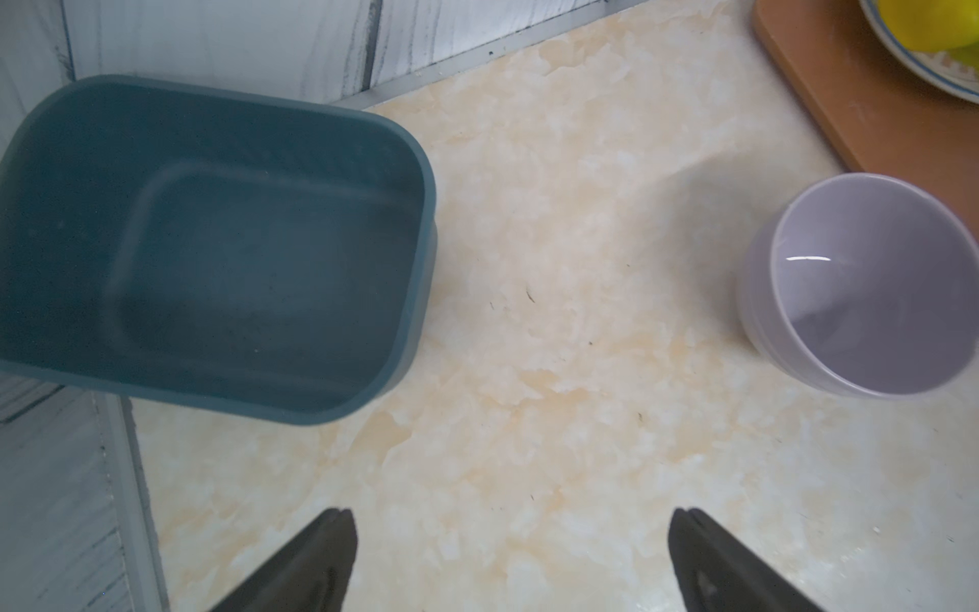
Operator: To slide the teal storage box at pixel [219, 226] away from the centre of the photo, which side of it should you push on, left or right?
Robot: Right
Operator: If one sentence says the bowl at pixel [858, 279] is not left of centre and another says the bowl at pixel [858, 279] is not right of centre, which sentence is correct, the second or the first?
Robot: The first
